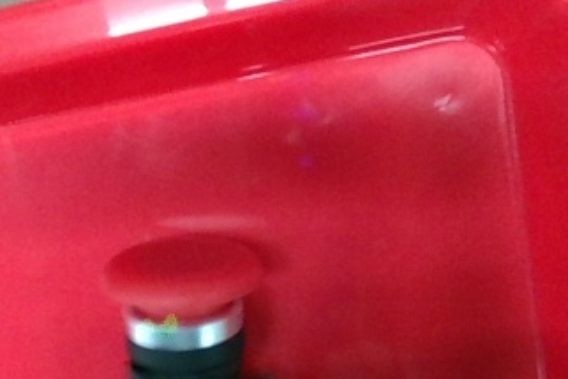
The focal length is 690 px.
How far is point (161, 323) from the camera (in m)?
0.164
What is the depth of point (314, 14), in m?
0.144
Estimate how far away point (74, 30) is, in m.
0.147
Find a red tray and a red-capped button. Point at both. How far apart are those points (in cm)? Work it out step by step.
Red tray: at (420, 106), depth ≈ 16.5 cm
Red-capped button: at (189, 277), depth ≈ 16.8 cm
Offset across the image ≈ 6.9 cm
Depth offset = 16.8 − 16.5 = 0.3 cm
Total distance = √(offset across the image² + depth offset²) = √(6.9² + 0.3²) = 6.9 cm
